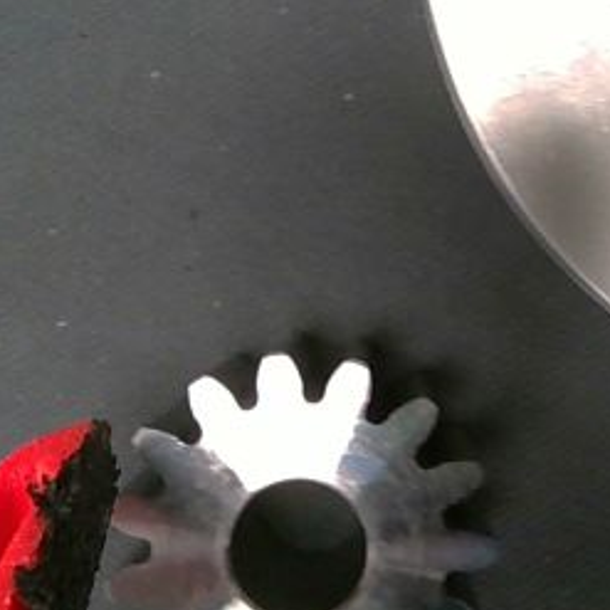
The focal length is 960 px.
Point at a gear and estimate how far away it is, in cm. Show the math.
Location: (307, 551)
Edges: (150, 546), (493, 559)
Size in pixels = √((493 − 150)² + (559 − 546)²) = 343 px
Actual size ≈ 3.6 cm
Depth = focal length × actual size ÷ size in pixels = 960 × 3.6 ÷ 343 = 10.1 cm
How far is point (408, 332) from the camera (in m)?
0.13
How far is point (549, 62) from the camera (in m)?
0.12
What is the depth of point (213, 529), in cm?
10.2
